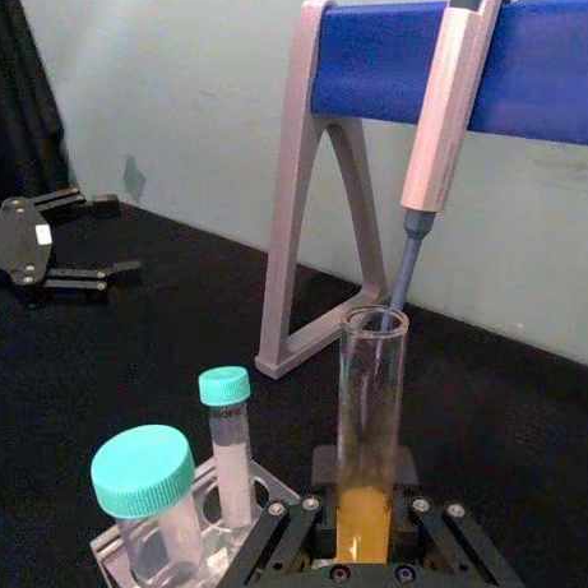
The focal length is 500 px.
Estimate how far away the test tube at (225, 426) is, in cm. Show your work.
Physical span ≈ 7.3 cm
Opposite edges: (224, 368), (227, 527)
Span in pixels = √((227 - 224)² + (527 - 368)²) = 159 px
Distance = focal length · physical span / span in pixels = 500 · 7.3 / 159 = 23.0 cm
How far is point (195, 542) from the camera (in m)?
0.197
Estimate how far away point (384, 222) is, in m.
0.510
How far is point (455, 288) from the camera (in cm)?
48.4
